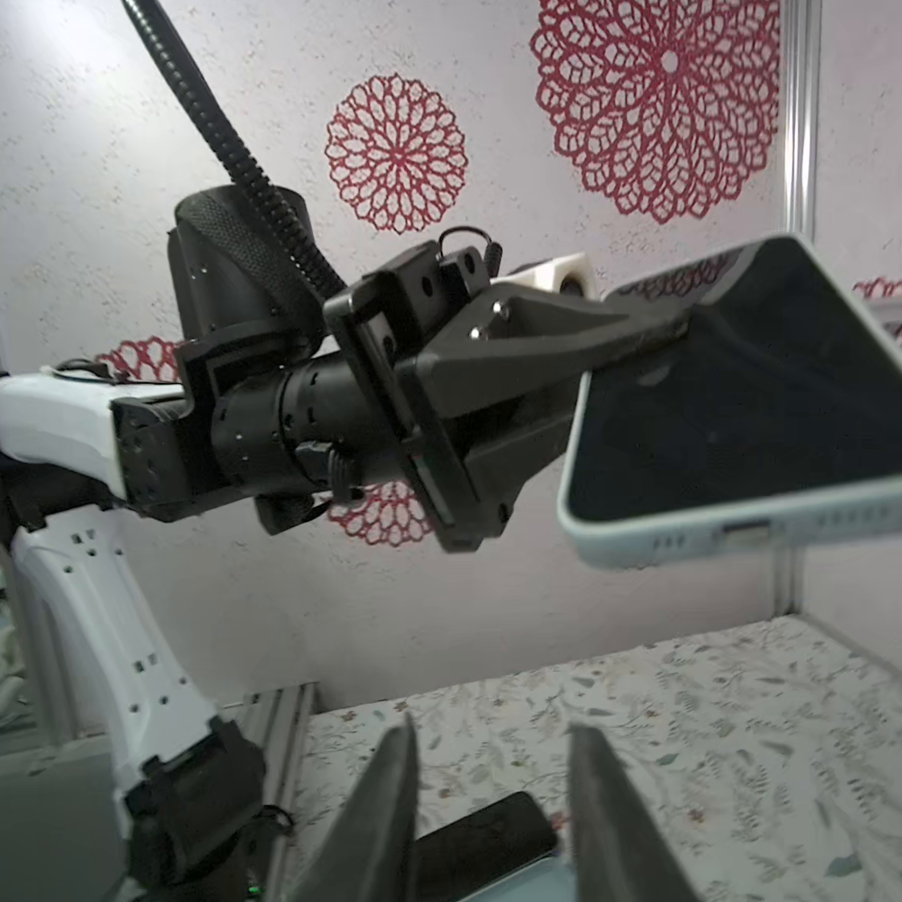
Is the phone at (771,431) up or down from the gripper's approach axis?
up
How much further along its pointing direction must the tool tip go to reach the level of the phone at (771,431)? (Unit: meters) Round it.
approx. 0.04 meters
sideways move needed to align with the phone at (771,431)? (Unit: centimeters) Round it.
6 centimeters right
